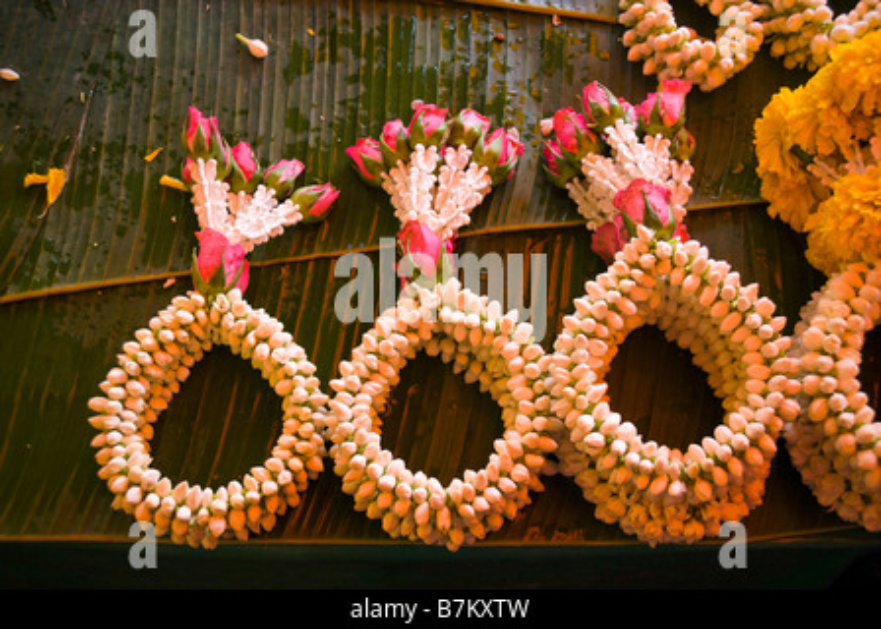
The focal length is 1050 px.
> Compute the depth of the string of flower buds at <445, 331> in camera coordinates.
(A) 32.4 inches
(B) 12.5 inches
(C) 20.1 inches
(C) 20.1 inches
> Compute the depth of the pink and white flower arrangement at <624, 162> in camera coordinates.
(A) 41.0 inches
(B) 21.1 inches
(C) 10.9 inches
(B) 21.1 inches
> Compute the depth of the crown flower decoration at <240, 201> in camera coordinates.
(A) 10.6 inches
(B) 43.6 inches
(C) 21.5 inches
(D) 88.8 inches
(C) 21.5 inches
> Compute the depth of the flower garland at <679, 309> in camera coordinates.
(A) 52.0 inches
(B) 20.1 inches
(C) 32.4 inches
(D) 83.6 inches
(B) 20.1 inches
